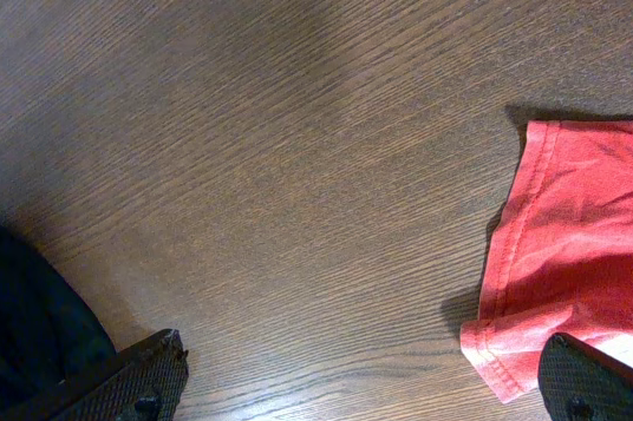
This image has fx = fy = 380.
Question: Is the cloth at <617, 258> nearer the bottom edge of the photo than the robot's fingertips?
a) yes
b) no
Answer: b) no

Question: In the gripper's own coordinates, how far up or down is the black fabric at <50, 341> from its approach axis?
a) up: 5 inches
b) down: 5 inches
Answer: b) down: 5 inches

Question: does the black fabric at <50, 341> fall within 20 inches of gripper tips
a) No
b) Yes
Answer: b) Yes

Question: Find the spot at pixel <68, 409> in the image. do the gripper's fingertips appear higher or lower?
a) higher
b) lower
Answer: a) higher

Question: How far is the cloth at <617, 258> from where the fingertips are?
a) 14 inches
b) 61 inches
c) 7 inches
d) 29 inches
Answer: c) 7 inches

